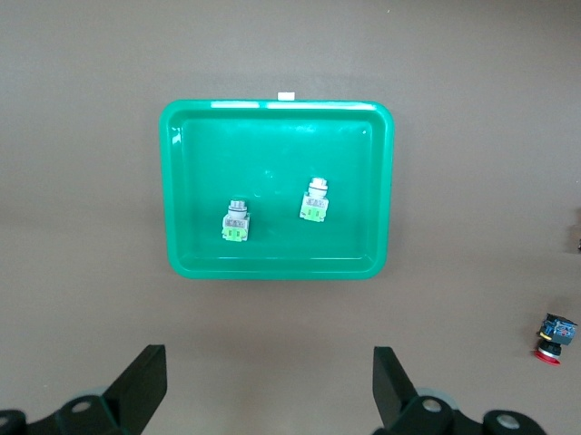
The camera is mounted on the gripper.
sideways offset of the shallow green plastic tray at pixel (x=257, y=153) from fingertips: 4.5cm left
the shallow green plastic tray distance from viewpoint: 53.0cm
